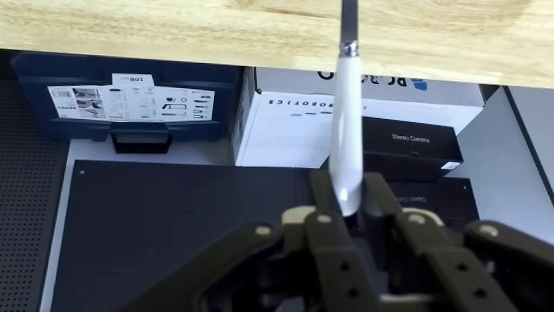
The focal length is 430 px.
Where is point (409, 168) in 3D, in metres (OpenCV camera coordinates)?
(0.242, 0.023, 0.798)

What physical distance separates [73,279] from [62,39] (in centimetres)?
52.2

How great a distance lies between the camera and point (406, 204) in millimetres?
821

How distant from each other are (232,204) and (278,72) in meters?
0.300

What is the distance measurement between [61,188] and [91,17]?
0.607 metres

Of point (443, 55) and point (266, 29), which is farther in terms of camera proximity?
point (443, 55)

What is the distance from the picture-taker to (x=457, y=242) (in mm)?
121

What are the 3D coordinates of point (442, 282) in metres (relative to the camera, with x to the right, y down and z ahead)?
(0.035, 0.027, 0.093)

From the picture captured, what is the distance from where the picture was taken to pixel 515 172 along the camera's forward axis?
1.144m

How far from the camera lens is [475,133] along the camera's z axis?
1.184m

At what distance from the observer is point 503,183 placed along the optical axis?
3.670 feet

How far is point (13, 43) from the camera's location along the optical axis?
37.8cm

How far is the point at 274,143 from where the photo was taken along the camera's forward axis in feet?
2.765

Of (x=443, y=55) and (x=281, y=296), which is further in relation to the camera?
(x=443, y=55)

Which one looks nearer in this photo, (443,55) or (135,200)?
(443,55)

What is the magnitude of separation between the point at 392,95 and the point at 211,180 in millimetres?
394

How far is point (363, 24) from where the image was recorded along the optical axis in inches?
15.62

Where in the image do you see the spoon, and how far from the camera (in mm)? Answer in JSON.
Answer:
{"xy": [347, 125], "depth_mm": 158}
